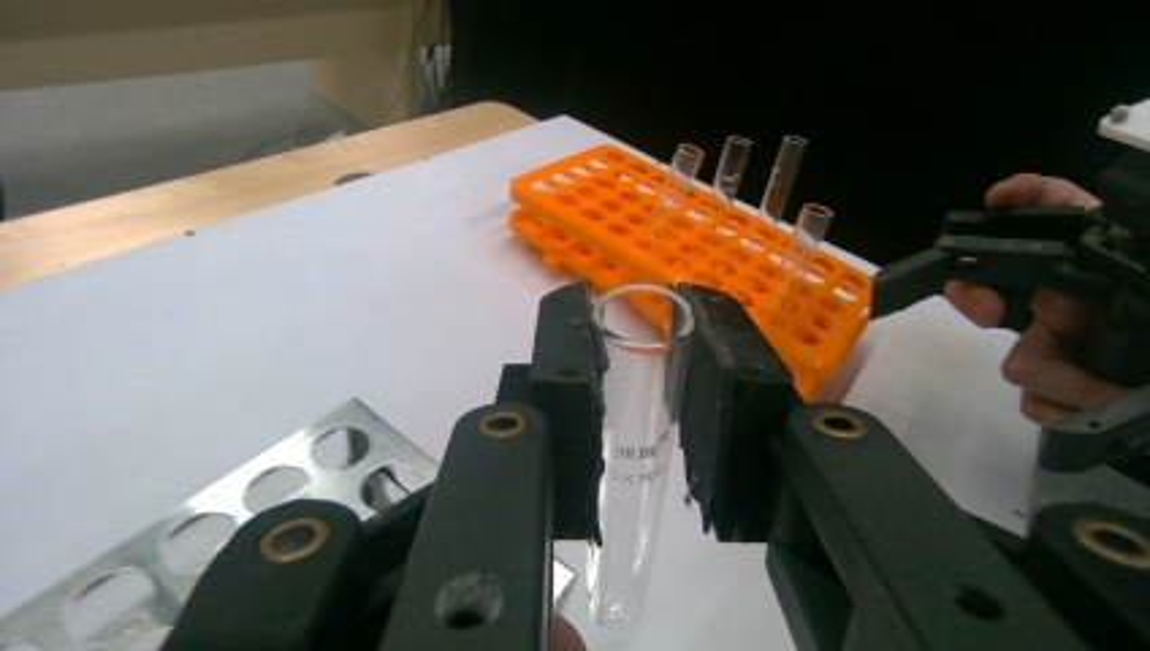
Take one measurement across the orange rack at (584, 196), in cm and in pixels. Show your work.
Physical span: about 24.1 cm
Opposite edges: (529, 174), (853, 343)
Span in the image = sqrt((853 - 529)^2 + (343 - 174)^2) = 365 px
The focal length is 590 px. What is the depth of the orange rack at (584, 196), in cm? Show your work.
Depth = focal length * physical span / span in the image = 590 * 24.1 / 365 = 39.0 cm
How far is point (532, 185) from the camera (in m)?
0.410
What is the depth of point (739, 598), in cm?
26.0
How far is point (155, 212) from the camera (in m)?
0.421
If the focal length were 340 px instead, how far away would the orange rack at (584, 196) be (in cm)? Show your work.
Depth = focal length * physical span / span in the image = 340 * 24.1 / 365 = 22.4 cm
